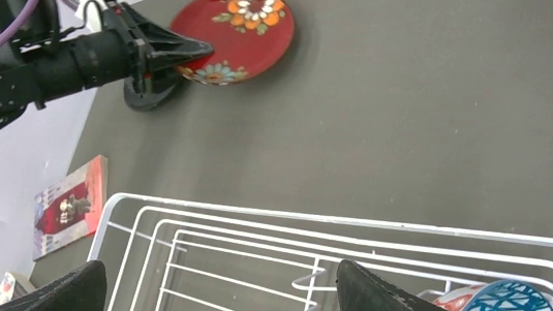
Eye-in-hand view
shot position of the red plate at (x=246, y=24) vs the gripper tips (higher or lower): higher
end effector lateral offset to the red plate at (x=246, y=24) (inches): right 0.9
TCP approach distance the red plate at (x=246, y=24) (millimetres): 422
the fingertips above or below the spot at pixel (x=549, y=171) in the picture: below
